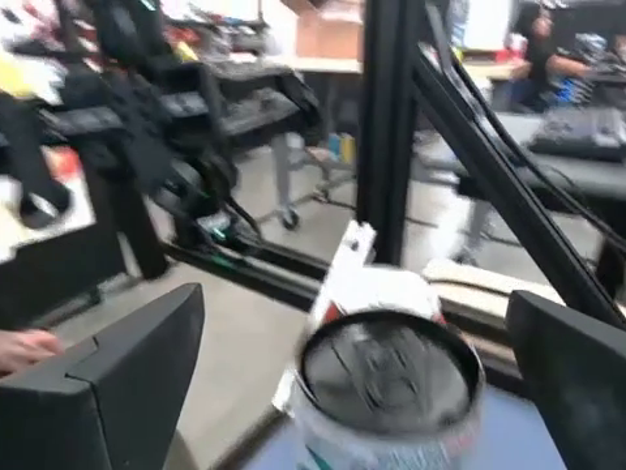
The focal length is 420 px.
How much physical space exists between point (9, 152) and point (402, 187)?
0.941ft

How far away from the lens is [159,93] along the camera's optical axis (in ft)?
1.00

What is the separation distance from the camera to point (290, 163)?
106.10 inches

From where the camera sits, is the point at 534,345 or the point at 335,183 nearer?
the point at 534,345

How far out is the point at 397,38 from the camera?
0.876 ft

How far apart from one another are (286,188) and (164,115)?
8.026 ft

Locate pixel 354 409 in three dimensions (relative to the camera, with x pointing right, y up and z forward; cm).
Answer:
(1.1, -4.6, 11.1)

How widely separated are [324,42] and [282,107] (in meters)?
1.69

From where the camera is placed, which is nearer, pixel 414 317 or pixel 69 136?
pixel 414 317

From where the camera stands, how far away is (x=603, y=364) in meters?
0.07

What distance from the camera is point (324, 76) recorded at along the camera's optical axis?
8.524ft

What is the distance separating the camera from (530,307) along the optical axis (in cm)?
9.6

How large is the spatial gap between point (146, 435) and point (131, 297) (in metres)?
2.14

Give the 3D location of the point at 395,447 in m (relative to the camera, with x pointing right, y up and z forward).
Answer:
(0.020, -0.052, 0.103)

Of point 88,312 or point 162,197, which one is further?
point 88,312

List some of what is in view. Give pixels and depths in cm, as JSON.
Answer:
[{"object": "silver-topped can", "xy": [387, 376], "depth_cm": 12.0}]

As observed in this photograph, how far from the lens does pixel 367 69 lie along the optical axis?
0.933ft

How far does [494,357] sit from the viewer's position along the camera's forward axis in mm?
333
